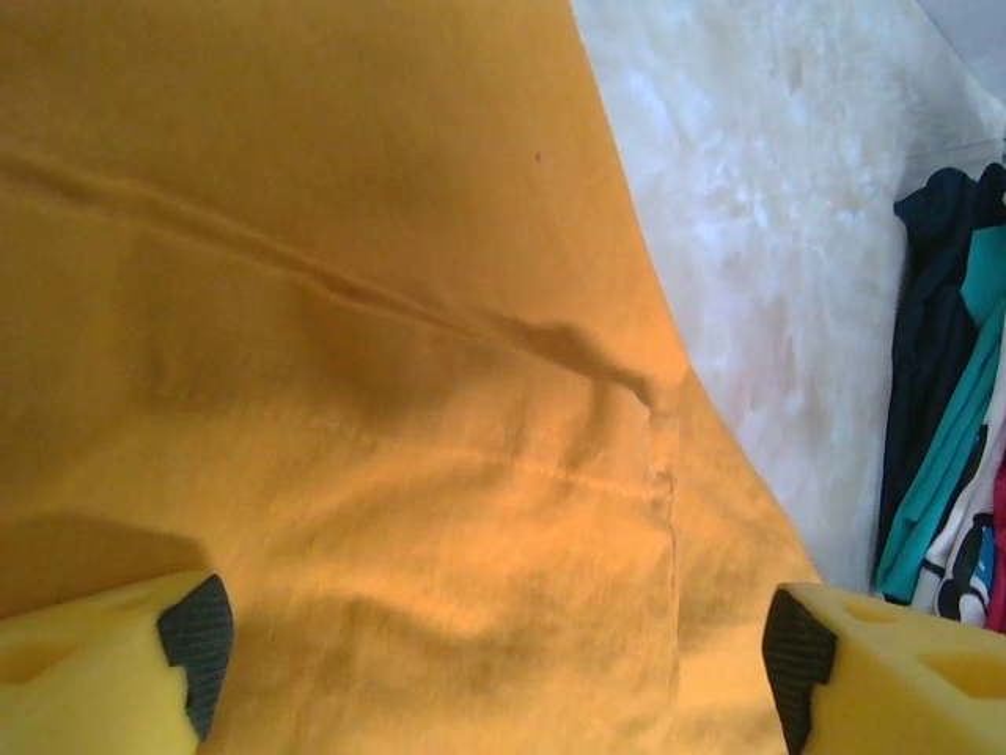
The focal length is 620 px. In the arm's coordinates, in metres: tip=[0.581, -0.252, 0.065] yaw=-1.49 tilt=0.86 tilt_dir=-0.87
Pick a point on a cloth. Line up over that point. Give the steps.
Cloth: at (343, 354)
Going straight down, the gripper lands at: (390, 566)
Offset right in the picture ≈ -0.007 m
Offset up in the picture ≈ 0.039 m
Picture right, in the arm's axes = (cos(yaw), sin(yaw)) = (cos(-1.49), sin(-1.49)) = (0.081, -0.997)
Picture up, in the arm's axes = (-sin(yaw), cos(yaw)) = (0.997, 0.081)
Move = offset right × picture right + offset up × picture up = -0.007 × (0.081, -0.997) + 0.039 × (0.997, 0.081) = (0.038, 0.010) m
New position = tip + move = (0.581, -0.252) + (0.038, 0.010) = (0.619, -0.242) m
Distance to move = √(0.038² + 0.010²) = 0.039 m
Already lined up (within 0.02 m)? 0.039 ≥ 0.02, so no
